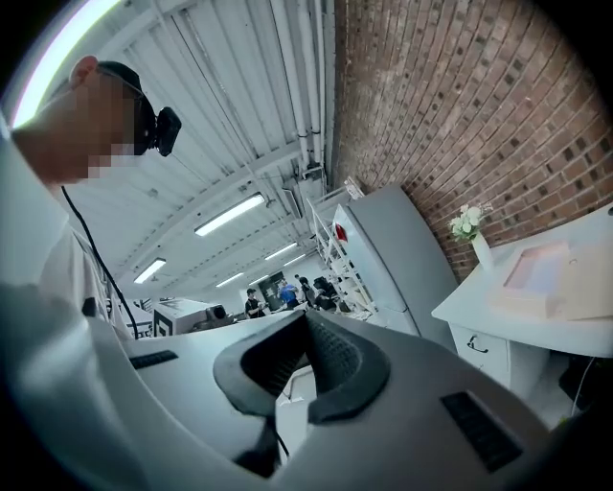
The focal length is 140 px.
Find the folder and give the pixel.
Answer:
(542, 272)

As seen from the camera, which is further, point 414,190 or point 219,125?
point 219,125

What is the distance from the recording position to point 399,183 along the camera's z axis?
1075mm

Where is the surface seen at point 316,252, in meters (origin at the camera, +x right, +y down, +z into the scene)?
(0.230, 0.287, 4.084)

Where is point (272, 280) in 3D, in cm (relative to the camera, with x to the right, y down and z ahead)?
(-101.7, 107.4, 397.2)

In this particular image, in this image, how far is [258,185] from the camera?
221.6 centimetres

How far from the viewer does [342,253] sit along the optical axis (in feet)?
4.881

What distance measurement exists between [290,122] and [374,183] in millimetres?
1345

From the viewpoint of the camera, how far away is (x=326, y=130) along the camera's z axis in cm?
168.0

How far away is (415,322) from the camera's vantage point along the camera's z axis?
30.23 inches

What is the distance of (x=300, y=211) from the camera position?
3308 mm

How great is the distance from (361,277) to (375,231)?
57.3 centimetres

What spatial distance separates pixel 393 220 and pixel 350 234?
1.096 feet

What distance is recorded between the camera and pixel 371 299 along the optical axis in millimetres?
1334

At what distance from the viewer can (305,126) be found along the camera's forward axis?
1.300 metres

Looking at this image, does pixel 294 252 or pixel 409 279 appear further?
pixel 294 252

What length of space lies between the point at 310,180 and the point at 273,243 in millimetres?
2108

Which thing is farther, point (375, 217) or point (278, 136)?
point (278, 136)
